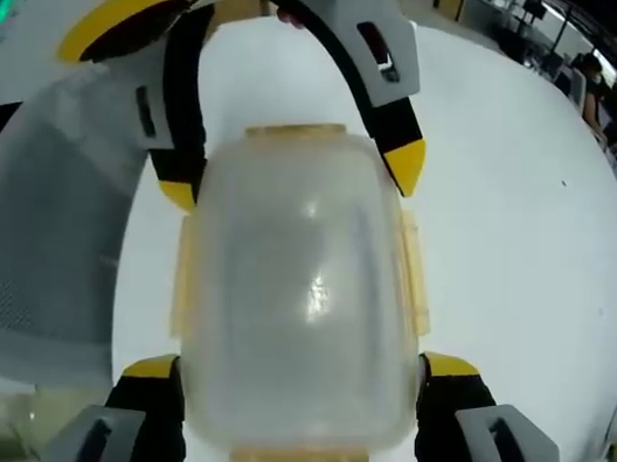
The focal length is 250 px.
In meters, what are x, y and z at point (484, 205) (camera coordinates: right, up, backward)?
(0.180, 0.028, -0.206)

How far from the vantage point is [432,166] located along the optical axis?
0.731 feet

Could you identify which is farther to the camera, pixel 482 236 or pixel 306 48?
pixel 306 48

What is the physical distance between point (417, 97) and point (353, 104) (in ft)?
0.324

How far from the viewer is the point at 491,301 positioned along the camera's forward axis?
0.169 metres

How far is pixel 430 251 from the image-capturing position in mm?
188

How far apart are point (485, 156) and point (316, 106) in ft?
0.694

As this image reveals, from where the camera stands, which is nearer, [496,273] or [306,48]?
[496,273]

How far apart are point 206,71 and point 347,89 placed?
0.219 meters

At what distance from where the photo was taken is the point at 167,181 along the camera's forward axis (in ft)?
0.370

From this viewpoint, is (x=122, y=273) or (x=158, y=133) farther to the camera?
(x=122, y=273)

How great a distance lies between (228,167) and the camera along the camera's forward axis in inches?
4.67

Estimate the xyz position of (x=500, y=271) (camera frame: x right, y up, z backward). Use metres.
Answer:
(0.182, -0.035, -0.179)

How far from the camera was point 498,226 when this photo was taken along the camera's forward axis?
197 mm

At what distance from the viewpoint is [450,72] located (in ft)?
1.030

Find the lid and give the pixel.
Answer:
[295, 285]

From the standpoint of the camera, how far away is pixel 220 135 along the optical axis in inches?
9.40

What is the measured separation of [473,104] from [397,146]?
323 mm
